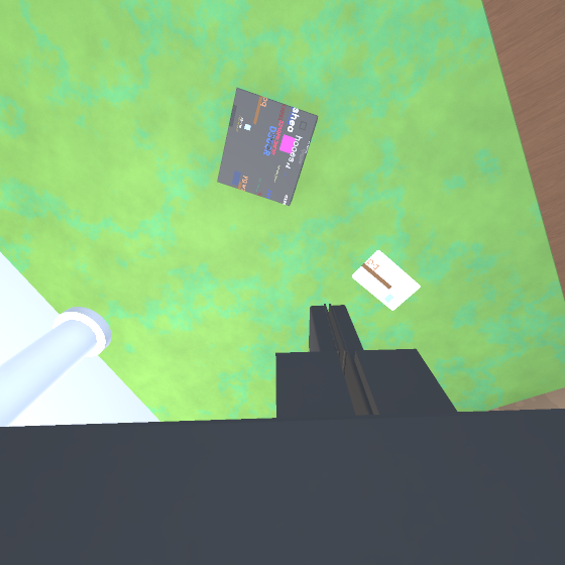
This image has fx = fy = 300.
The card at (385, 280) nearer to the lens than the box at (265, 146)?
No.
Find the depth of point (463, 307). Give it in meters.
0.436 m.
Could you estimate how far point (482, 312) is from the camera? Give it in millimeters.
437 mm.
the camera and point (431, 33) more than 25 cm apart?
Yes.
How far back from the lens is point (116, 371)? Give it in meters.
0.549 m.
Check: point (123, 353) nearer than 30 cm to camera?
No.
